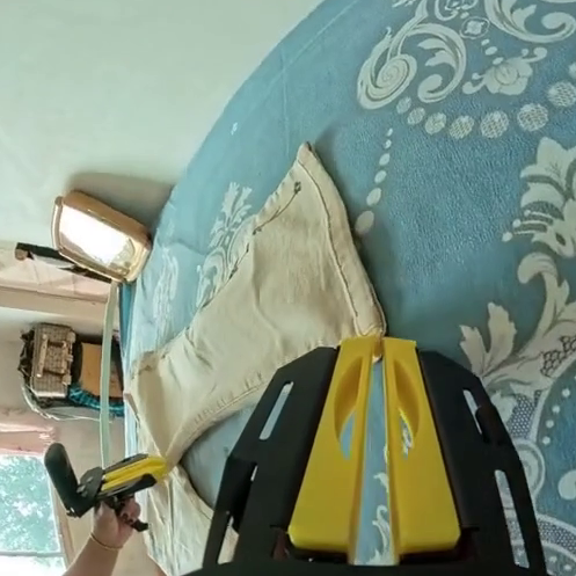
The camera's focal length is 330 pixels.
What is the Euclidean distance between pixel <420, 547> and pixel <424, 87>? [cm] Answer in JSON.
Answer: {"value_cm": 27.1}
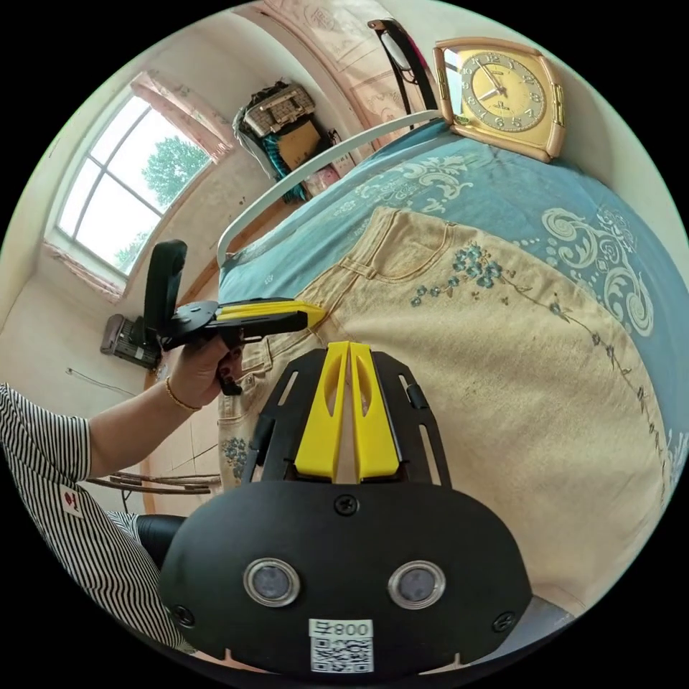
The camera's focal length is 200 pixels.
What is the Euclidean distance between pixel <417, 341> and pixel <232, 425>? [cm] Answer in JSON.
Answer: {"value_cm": 27.4}
